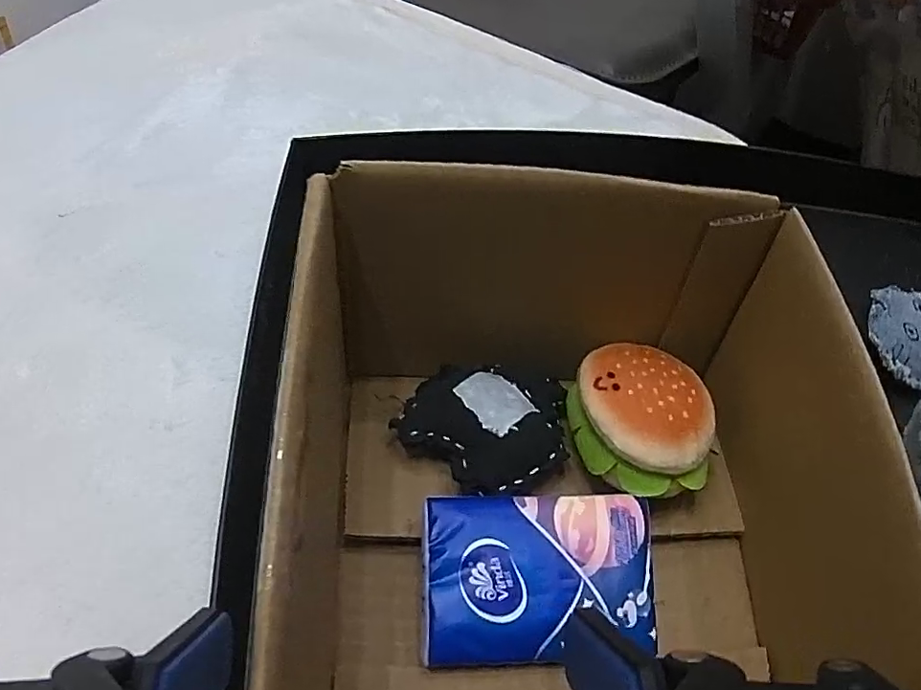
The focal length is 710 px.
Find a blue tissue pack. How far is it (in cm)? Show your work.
Pixel: (512, 566)
Opposite edges: (533, 497), (540, 662)
Size in the image = √((540 - 533)² + (662 - 497)²) = 165 px
True size ≈ 5.0 cm
Depth = focal length · true size / size in the image = 710 · 5.0 / 165 = 21.5 cm
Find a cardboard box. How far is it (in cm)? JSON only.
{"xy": [799, 562], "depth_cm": 19.4}
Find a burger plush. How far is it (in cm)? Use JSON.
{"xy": [640, 411], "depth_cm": 22.2}
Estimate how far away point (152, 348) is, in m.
0.30
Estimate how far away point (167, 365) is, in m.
0.29
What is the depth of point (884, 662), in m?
0.15
